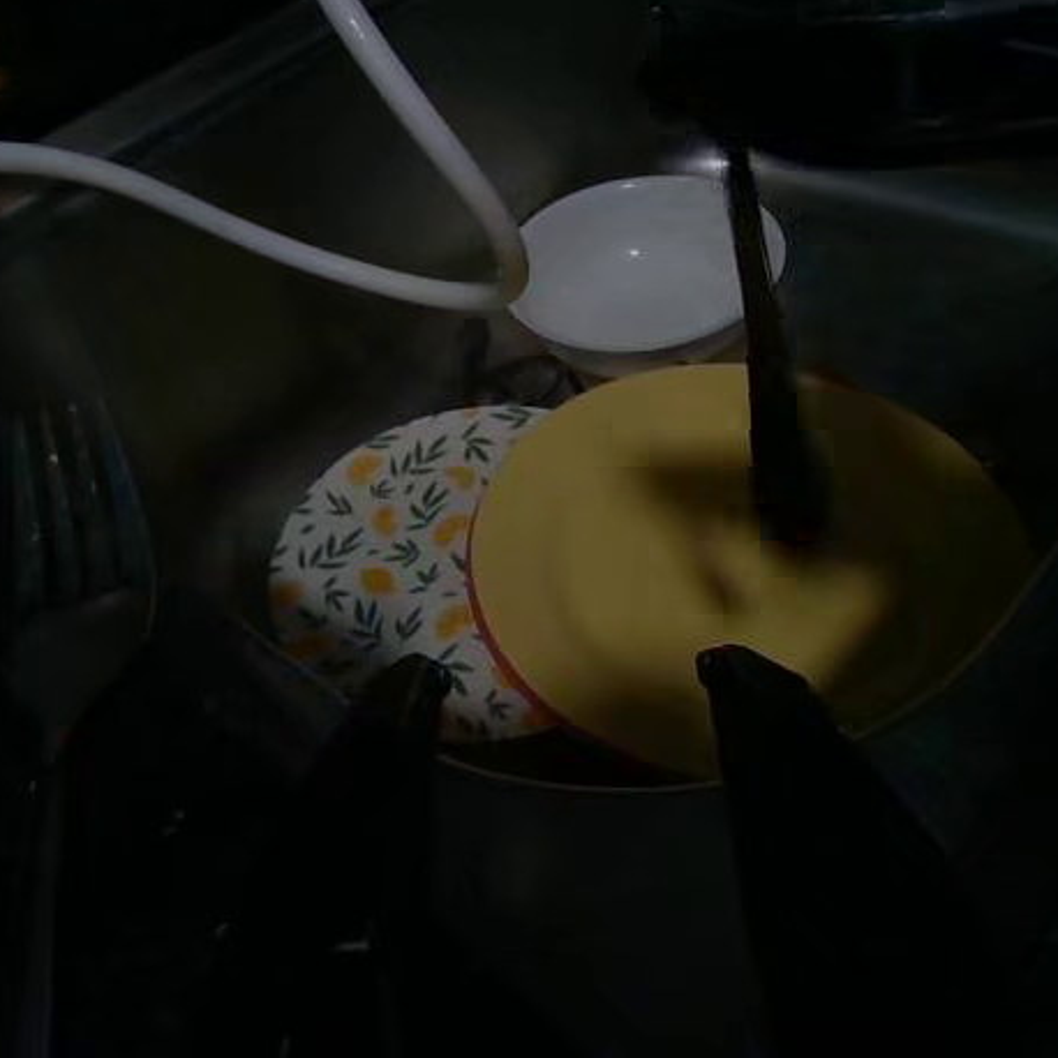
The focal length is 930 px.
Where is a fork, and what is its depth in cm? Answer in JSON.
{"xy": [82, 560], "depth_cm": 17.5}
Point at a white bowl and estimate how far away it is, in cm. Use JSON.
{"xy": [631, 289], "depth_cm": 49.0}
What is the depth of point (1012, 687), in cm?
15.5
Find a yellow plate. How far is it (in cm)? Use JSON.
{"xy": [622, 560], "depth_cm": 37.5}
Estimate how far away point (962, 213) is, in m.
0.51
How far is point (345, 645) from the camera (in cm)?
37.9
